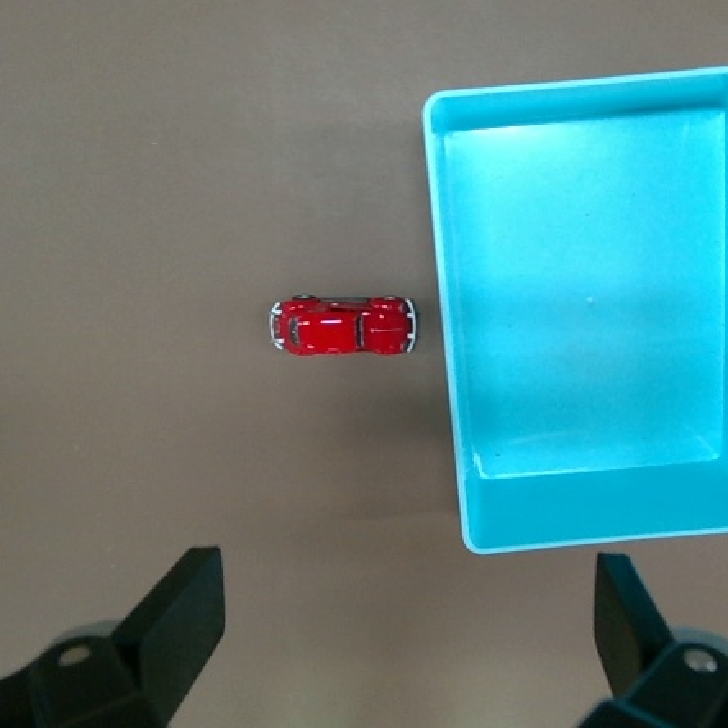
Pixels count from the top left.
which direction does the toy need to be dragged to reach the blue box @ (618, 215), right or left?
right

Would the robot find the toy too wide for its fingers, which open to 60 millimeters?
no

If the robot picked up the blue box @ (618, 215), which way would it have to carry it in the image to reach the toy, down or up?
down

